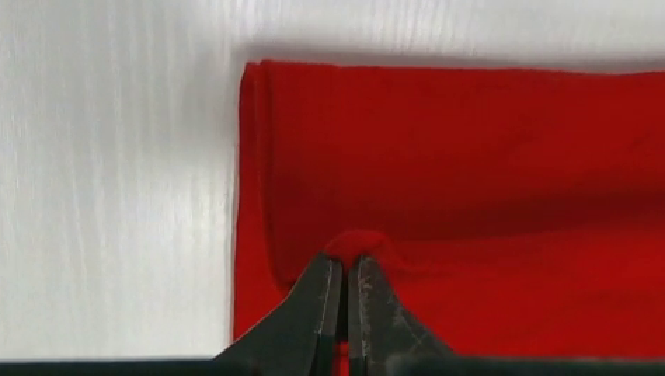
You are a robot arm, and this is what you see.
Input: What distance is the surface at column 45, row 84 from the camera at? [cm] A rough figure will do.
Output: 18 cm from the camera.
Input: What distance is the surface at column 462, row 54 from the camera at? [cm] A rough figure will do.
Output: 22 cm from the camera.
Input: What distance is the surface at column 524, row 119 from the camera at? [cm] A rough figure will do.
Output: 23 cm from the camera.
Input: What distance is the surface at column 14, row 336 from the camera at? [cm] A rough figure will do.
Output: 21 cm from the camera.
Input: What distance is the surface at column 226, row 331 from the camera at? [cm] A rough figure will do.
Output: 23 cm from the camera.
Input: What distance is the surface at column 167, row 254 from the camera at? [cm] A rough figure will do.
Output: 21 cm from the camera.
